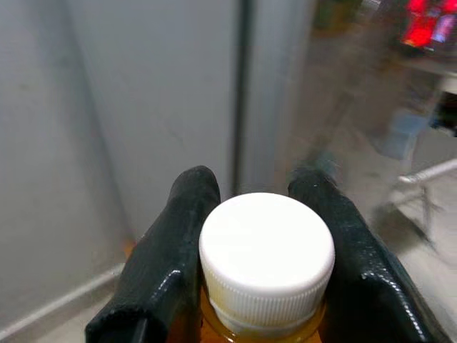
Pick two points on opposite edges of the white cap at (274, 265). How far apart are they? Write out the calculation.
Actual size ≈ 2.7 cm
Opposite edges: (201, 265), (333, 265)
Apparent size = 333 − 201 = 132 px
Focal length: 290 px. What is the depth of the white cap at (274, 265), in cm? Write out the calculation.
Depth = focal length × actual size / apparent size = 290 × 2.7 / 132 = 5.9 cm
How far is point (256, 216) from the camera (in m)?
0.066
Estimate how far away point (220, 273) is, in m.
0.056
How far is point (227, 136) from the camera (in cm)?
23.6
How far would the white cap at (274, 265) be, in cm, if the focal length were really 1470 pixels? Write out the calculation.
Depth = focal length × actual size / apparent size = 1470 × 2.7 / 132 = 30.1 cm
